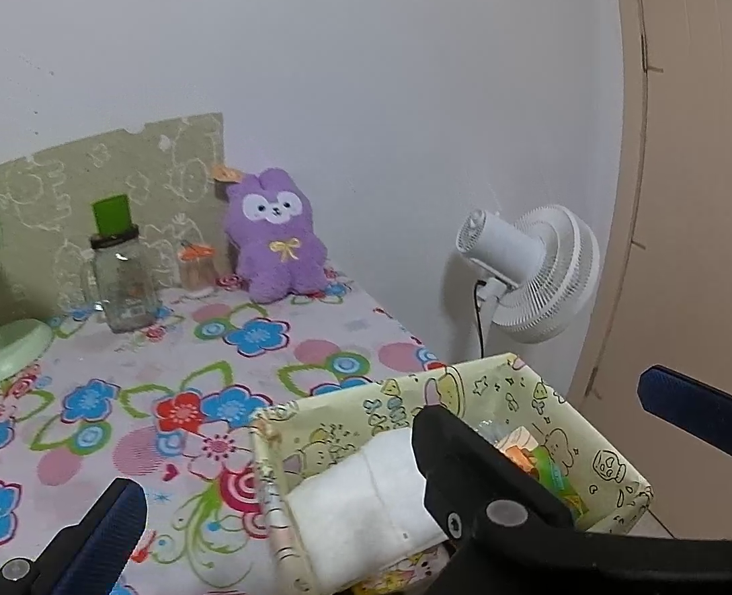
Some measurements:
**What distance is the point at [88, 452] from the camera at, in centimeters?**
around 30.4 centimeters

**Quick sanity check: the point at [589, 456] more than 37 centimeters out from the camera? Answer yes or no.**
no

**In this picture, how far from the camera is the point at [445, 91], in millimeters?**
around 751 millimeters

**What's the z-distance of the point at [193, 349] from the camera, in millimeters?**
around 472 millimeters

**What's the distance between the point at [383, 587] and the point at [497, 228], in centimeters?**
around 65.0 centimeters

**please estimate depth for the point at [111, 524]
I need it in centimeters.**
around 7.4 centimeters

